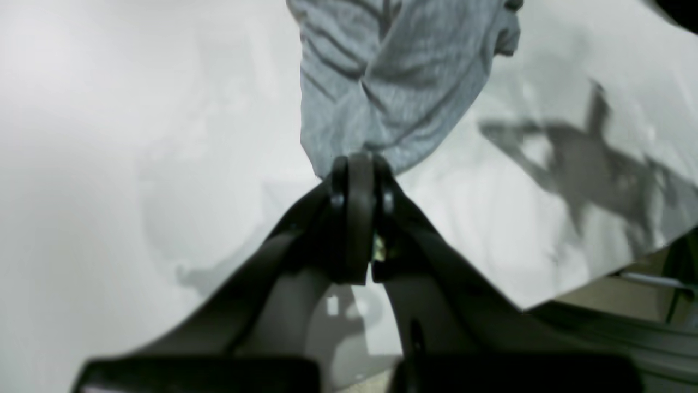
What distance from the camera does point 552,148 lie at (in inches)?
10.93

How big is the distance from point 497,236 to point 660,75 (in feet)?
0.84

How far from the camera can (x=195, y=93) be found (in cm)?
24.8

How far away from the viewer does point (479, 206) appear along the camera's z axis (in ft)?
0.87

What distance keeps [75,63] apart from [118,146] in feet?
0.26

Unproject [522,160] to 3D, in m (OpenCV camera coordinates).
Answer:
(0.155, -0.037, 0.273)

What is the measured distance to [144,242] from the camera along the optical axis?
231 mm

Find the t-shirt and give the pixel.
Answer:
(392, 82)

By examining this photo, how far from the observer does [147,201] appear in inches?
9.21

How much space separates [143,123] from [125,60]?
5.6 centimetres

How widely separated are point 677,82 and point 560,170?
184 mm

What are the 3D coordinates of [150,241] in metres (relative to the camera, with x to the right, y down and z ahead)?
(-0.160, 0.033, 0.231)

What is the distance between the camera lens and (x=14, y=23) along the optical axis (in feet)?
0.77

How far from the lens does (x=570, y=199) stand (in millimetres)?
274

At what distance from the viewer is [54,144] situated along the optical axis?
0.755ft
